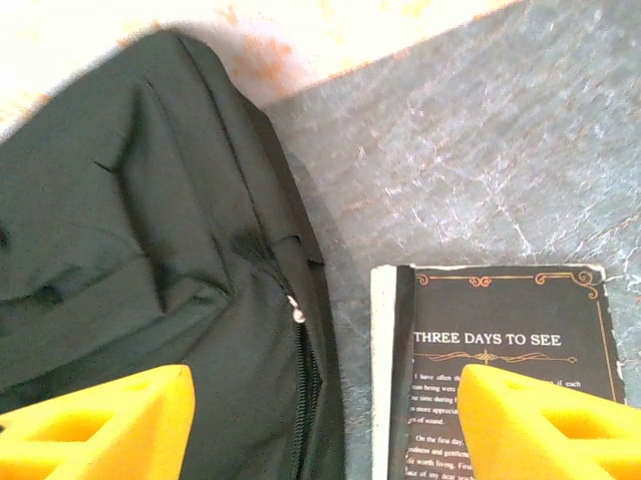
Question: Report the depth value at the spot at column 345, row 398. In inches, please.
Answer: approximately 10.9 inches

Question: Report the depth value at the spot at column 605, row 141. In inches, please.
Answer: approximately 10.6 inches

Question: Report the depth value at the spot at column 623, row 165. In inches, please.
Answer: approximately 10.2 inches

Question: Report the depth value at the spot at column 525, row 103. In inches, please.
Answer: approximately 11.7 inches

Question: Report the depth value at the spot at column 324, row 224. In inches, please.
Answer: approximately 12.7 inches

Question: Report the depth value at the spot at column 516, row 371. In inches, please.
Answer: approximately 9.3 inches

